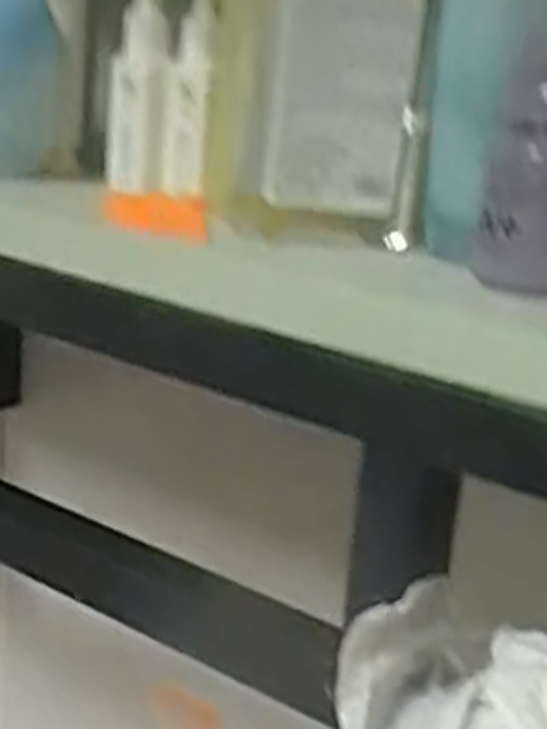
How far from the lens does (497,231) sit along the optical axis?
309 millimetres

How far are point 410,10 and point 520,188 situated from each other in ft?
0.218

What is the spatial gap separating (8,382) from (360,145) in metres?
0.264

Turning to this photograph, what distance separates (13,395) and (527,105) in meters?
0.329

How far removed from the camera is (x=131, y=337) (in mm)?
335

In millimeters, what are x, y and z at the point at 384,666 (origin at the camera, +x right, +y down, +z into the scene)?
(27, 74, 285)

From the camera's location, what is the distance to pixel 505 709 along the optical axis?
0.921ft

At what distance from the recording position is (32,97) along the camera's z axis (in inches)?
17.65

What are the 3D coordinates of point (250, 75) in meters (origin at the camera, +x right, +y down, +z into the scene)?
(-0.007, -0.086, 0.371)

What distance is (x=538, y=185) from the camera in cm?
30.5

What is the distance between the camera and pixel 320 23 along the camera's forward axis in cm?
33.7

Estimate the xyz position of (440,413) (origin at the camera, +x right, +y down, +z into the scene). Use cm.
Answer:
(3.9, 1.2, 27.8)

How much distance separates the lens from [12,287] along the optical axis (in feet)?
1.191

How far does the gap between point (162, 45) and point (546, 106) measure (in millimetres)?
166

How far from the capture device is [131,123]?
1.364ft

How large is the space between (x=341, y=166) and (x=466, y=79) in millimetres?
43

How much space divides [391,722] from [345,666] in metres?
0.021

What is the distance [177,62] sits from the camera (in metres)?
0.408
